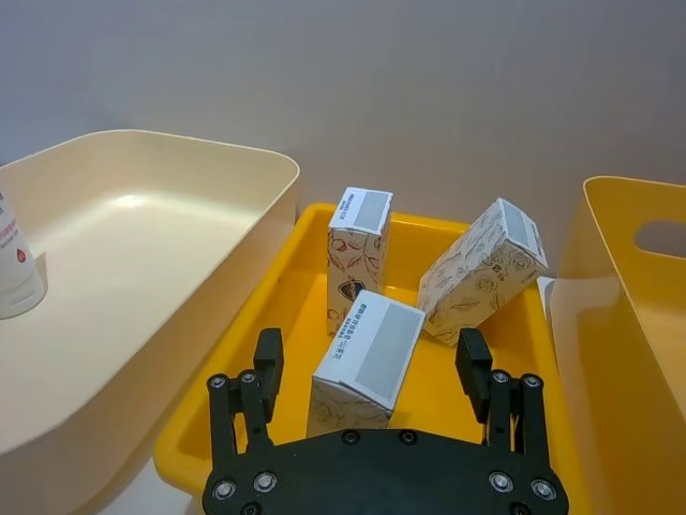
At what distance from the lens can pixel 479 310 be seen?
295mm

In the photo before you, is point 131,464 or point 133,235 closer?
point 131,464

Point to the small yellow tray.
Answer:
[292,323]

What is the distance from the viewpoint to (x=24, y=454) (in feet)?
0.556

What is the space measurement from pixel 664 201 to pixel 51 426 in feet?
1.354

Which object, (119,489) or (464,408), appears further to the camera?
(464,408)

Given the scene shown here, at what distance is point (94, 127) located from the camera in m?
0.478

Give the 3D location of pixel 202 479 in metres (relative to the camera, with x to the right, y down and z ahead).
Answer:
(-0.057, 0.088, 0.167)

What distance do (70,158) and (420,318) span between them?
1.333ft

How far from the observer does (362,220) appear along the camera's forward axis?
0.900 feet

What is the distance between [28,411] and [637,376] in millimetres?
346

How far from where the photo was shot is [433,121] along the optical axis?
0.367 m

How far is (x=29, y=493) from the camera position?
0.607 ft

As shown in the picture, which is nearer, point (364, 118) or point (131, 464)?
point (131, 464)

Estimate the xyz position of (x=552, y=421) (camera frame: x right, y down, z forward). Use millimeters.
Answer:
(98, 78, 198)

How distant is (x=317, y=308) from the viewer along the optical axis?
351 millimetres

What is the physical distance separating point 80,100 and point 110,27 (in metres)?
0.100

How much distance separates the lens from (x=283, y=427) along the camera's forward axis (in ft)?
0.876
